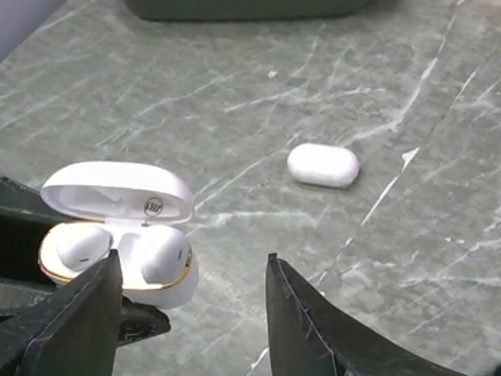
What is the forward (approach-axis) distance from the jaw tips to the lid at <89, 190>?
A. 16 millimetres
B. 63 millimetres
C. 40 millimetres
D. 25 millimetres
Answer: C
Should the TCP slide left or right to align with the lid at <89, 190>?
A. left
B. right
Answer: A
What distance along the pointing axis separates the jaws from the tiny white plastic earbud at <162, 248>?
A. 44 millimetres
B. 91 millimetres
C. 21 millimetres
D. 191 millimetres
Answer: C
How much further along its pointing direction must the tool tip go to reach the level of the charging case at <125, 196>?
A. 37 millimetres
B. 62 millimetres
C. 103 millimetres
D. 22 millimetres
Answer: A
The tiny white plastic earbud at <162, 248> sideways from the fingers: how far?
Answer: 11 millimetres left
